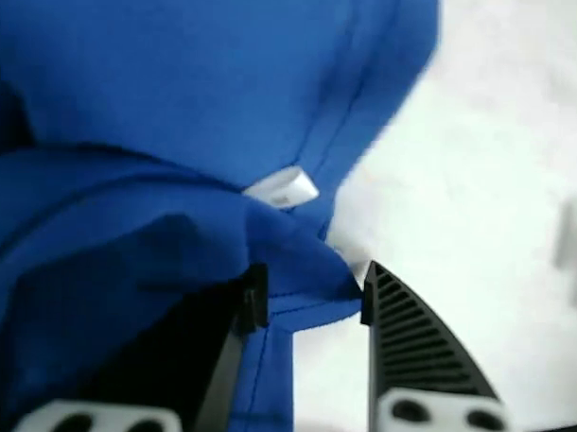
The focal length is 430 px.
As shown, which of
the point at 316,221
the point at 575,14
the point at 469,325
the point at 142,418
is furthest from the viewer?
the point at 469,325

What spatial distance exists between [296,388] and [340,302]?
0.197 ft

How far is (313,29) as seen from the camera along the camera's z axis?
95 millimetres

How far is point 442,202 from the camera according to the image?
0.407ft

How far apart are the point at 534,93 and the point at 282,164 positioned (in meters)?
0.07

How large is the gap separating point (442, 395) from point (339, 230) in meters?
0.06

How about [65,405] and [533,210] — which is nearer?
[65,405]

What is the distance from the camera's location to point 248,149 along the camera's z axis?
0.11m

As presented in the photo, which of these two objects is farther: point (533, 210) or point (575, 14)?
point (533, 210)

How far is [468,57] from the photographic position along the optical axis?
0.10 metres

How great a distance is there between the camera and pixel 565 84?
0.10 metres

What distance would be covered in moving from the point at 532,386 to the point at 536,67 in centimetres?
14.4

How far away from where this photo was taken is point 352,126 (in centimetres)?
10.9

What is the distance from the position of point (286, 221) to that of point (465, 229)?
0.06 m

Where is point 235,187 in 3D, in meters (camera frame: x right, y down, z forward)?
(-0.015, -0.008, 0.116)

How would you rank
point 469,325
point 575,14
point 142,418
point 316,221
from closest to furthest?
point 142,418 < point 575,14 < point 316,221 < point 469,325

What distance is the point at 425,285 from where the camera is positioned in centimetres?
14.4

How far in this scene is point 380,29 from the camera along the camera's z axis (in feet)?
0.31

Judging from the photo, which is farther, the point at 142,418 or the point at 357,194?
the point at 357,194

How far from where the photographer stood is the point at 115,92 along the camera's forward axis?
0.10 metres

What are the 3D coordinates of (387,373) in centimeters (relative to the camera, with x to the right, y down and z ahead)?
(2.0, 3.2, 8.6)

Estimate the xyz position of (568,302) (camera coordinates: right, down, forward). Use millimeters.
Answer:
(100, 31, 154)

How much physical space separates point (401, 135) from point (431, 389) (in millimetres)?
62
